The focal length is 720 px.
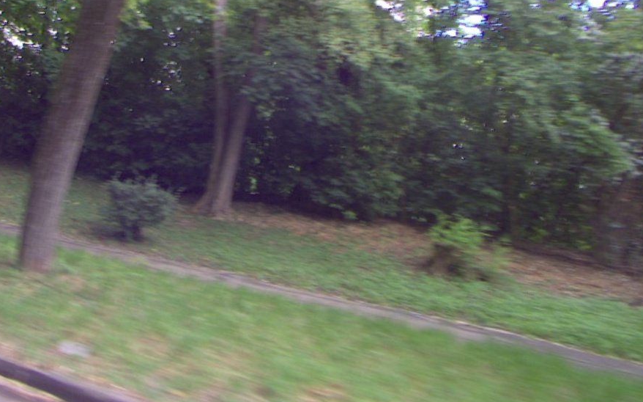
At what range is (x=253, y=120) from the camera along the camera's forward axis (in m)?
16.8

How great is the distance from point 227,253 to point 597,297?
6.02m

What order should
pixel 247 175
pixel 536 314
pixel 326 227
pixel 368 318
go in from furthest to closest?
pixel 247 175, pixel 326 227, pixel 536 314, pixel 368 318

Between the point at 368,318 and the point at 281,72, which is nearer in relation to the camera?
the point at 368,318

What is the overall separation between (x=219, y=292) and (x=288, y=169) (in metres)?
8.41

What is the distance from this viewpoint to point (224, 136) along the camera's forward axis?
15.7 metres

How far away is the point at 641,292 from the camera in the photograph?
42.8ft

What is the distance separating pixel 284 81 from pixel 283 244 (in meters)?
2.98

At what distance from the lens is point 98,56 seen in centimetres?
673

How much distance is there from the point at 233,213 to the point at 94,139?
5.11 m

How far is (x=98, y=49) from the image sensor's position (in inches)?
265

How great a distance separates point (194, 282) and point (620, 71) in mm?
9157

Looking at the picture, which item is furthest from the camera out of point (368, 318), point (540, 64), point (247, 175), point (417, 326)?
point (247, 175)

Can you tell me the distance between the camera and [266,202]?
1728 cm

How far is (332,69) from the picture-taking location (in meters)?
17.6

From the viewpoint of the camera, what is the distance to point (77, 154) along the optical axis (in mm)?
6925

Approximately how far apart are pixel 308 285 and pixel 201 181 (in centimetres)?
665

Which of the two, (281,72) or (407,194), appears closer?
(281,72)

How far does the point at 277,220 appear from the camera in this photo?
1562 centimetres

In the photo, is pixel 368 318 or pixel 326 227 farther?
pixel 326 227

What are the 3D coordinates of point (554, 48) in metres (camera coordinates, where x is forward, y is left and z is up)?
(14.48, -4.27, 2.77)

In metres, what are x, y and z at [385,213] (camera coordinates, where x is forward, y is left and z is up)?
(15.06, -1.21, -0.22)

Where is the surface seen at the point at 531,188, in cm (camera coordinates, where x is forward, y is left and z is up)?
(1483, -391, 26)
